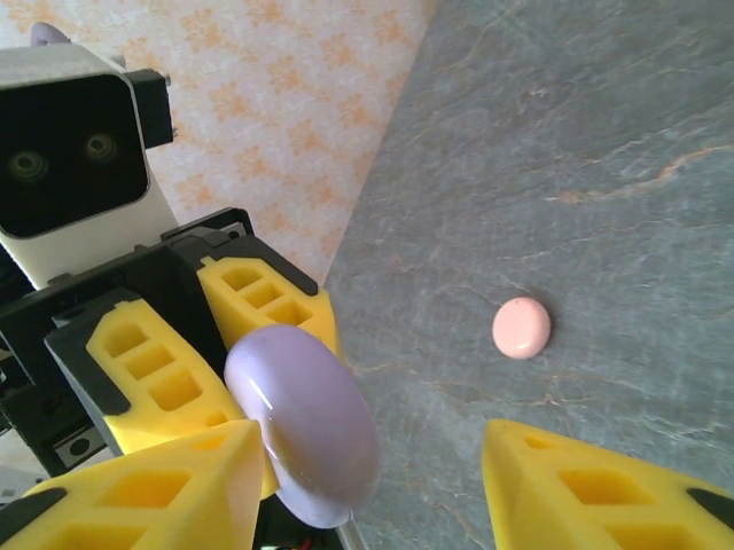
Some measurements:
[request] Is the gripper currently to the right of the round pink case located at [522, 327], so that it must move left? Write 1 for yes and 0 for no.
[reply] 0
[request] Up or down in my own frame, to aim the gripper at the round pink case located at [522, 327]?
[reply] Down.
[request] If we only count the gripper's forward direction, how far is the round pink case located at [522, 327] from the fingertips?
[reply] ~22.5cm.
